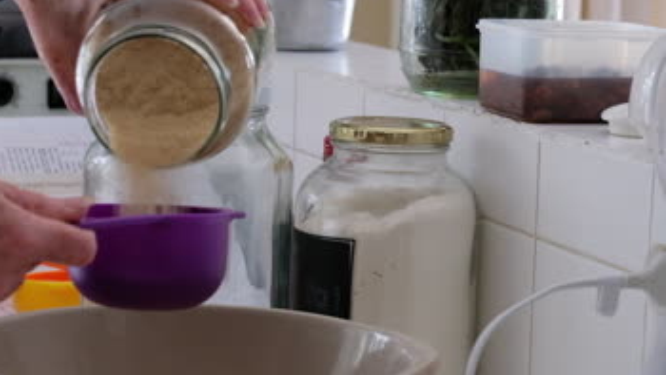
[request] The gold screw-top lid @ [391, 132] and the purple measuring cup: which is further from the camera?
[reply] the gold screw-top lid
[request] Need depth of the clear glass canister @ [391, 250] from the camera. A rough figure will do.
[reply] 1.9 m
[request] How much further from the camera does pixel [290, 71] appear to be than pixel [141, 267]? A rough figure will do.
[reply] 0.7 m
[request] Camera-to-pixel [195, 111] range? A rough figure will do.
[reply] 1.7 m
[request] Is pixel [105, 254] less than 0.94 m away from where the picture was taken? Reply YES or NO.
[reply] NO
